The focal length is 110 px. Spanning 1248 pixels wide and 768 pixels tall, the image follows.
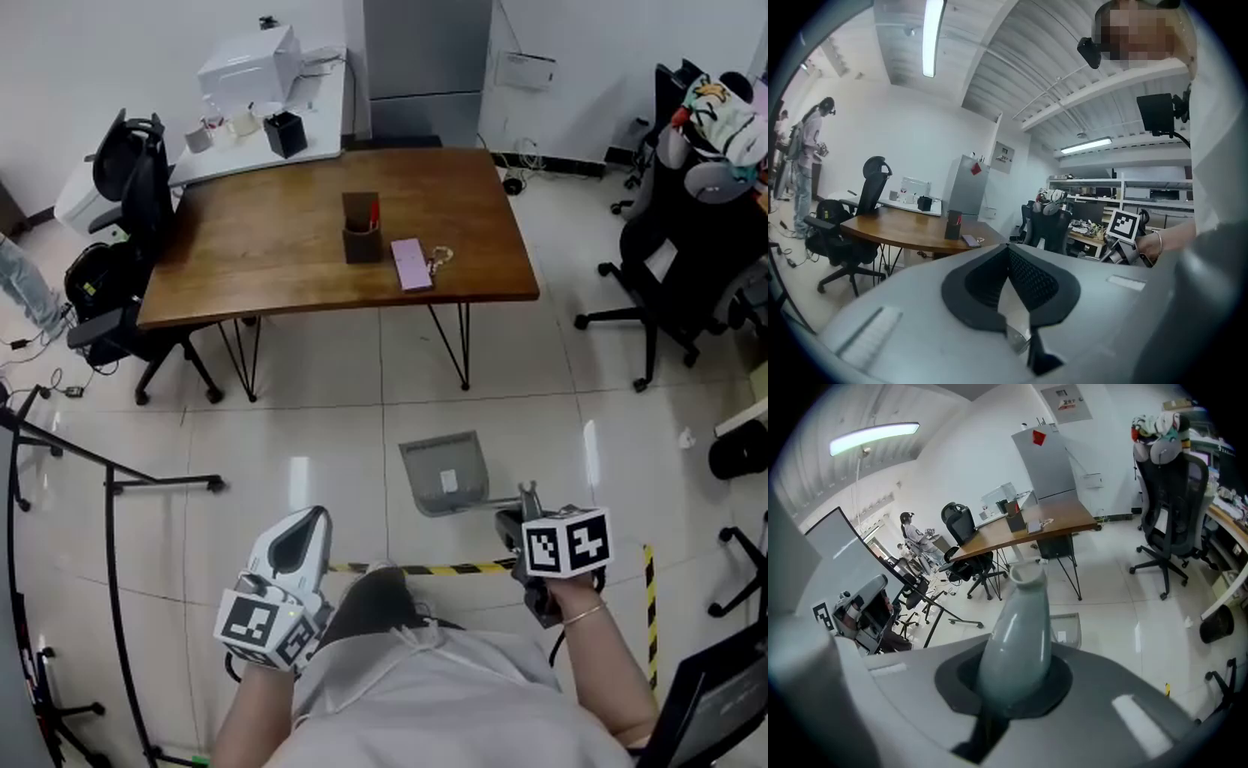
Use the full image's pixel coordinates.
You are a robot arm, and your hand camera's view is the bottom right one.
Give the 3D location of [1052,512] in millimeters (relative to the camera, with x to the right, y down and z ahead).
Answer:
(276, -411, 632)

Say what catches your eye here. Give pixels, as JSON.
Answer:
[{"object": "pan", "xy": [1070, 629]}]

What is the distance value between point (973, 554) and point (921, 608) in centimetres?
231.6

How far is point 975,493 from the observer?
1.832 m

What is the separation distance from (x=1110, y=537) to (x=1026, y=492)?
1.373 m

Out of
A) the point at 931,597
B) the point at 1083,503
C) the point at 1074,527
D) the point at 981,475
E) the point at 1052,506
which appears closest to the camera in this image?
the point at 1074,527

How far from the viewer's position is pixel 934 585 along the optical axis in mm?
2489

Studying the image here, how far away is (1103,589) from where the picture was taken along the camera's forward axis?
867mm

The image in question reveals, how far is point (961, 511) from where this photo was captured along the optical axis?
932mm

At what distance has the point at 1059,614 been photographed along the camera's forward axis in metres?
0.929

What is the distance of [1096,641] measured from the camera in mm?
643

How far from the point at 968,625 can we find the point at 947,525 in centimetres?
110.9

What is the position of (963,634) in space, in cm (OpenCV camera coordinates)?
(-52.4, 68.2, 119.4)

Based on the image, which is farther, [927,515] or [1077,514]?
[927,515]

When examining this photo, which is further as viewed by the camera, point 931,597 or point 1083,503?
point 931,597

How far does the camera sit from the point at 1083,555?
1235 mm

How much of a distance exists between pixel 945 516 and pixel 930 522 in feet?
8.191

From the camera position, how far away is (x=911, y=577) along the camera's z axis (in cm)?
163.1
